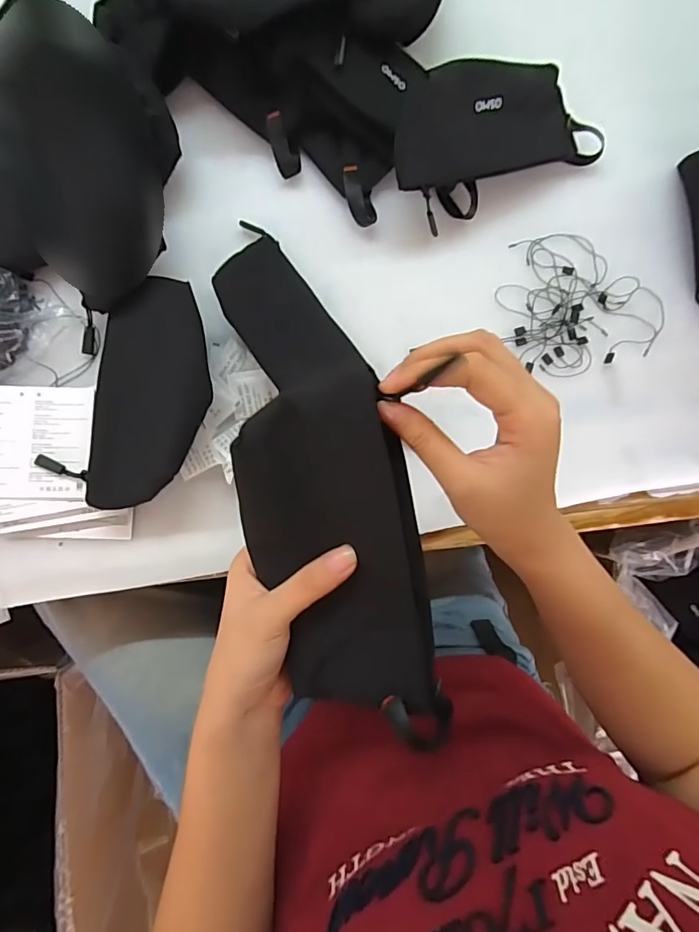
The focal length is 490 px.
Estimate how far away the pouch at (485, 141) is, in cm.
44.2
